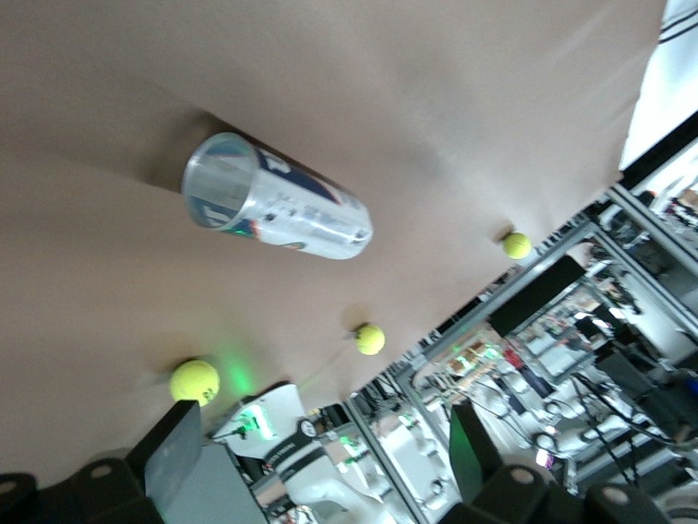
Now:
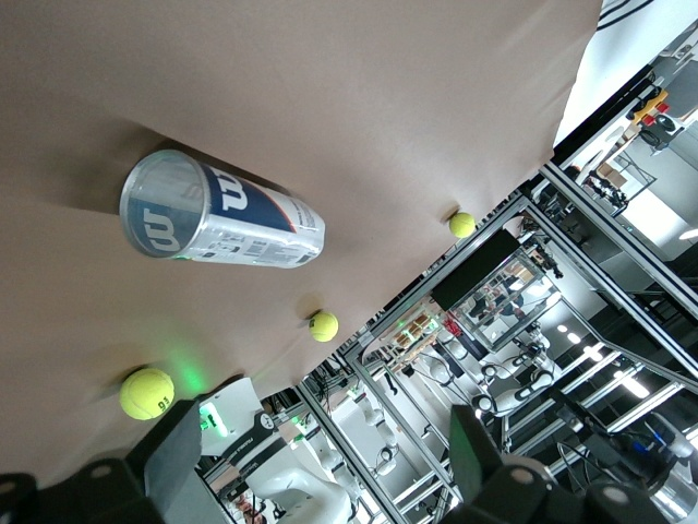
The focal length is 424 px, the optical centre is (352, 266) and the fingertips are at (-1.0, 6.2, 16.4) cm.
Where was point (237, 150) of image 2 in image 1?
[290, 141]
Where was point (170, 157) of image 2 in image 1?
[229, 139]
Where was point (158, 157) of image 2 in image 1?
[218, 139]
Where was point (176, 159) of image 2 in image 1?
[233, 141]
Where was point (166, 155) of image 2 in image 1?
[225, 137]
